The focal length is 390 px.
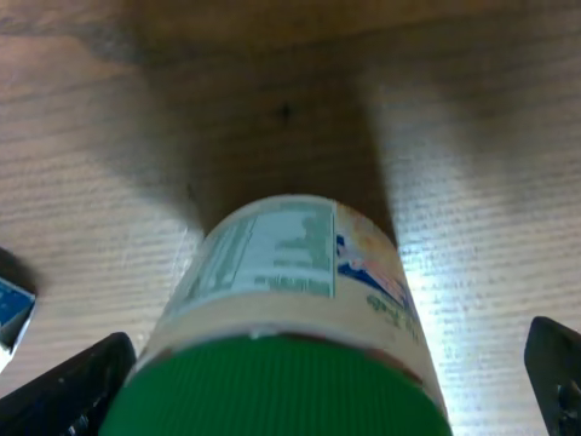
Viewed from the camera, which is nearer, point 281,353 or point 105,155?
point 281,353

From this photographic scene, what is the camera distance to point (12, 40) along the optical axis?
0.109 m

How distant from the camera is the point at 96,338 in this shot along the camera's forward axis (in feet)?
0.501

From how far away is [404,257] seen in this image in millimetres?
126

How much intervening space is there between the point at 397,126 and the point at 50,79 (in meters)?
0.096

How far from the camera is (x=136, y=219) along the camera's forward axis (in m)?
0.129

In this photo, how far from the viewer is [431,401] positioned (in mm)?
66

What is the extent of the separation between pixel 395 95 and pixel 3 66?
10.6cm

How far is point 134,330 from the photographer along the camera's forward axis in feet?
0.490

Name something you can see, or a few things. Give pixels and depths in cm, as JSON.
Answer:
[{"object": "bottle", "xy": [291, 304], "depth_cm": 7.1}]

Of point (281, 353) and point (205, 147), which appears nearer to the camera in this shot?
point (281, 353)

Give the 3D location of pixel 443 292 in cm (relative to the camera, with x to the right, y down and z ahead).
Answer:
(5.3, 2.6, 13.1)

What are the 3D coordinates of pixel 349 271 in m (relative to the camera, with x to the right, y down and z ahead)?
(0.013, 0.011, 0.082)

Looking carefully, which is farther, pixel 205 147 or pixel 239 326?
pixel 205 147

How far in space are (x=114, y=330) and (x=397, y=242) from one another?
10.8cm

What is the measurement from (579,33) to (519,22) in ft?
0.052

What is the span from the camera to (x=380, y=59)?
0.330 ft

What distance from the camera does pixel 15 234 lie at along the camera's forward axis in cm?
13.5
